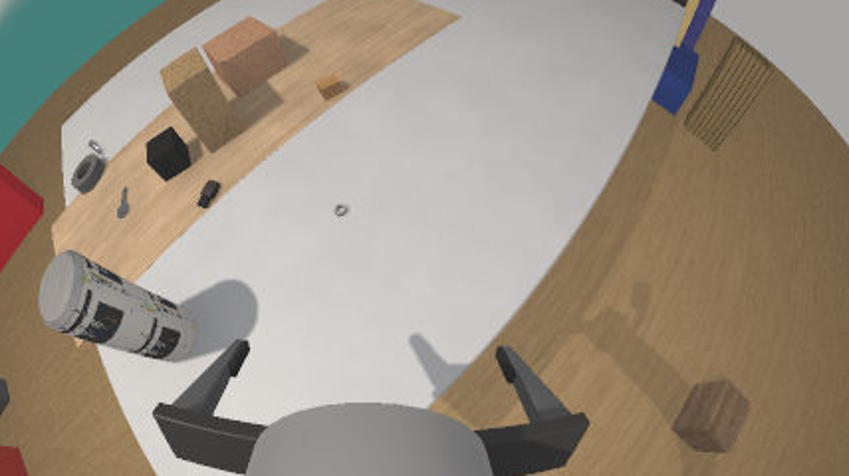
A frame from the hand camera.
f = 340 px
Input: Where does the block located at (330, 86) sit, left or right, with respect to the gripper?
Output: Left.
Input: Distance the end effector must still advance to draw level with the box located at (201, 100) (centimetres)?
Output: 20.8 centimetres.
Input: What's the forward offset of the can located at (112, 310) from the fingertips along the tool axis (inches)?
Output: 1.3 inches.
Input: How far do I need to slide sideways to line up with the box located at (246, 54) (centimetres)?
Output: 15.5 centimetres left.
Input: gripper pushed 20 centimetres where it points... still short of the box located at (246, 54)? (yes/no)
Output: Yes.
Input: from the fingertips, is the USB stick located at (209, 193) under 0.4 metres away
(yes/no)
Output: Yes.
